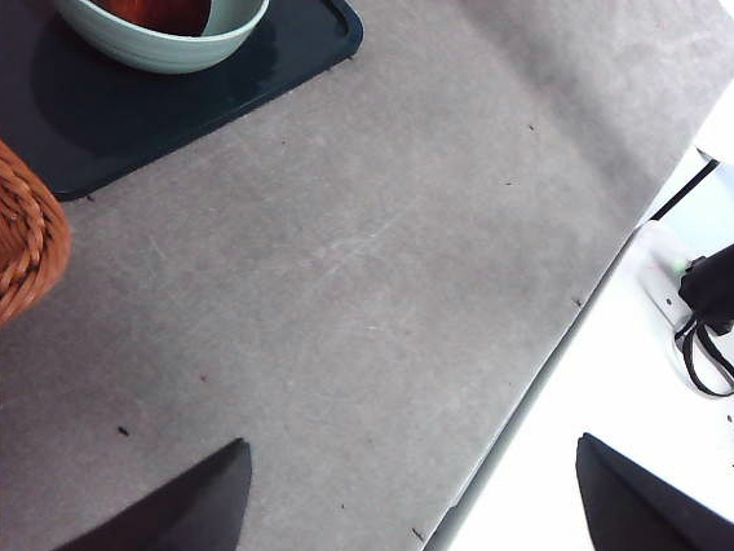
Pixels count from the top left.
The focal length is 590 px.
Compared with the fingertips, the wicker basket located at (x=20, y=232) sits off to the side by 15.5 centimeters left.
Compared with the fingertips, the bowl located at (x=162, y=39) sits off to the side by 12.8 centimeters left.
The wicker basket located at (x=20, y=232) lies ahead of the gripper tips, along the gripper axis, by 12.1 centimeters.
Ignoring sideways offset, the bowl located at (x=162, y=39) is ahead of the fingertips along the gripper's axis by 22.0 centimeters.
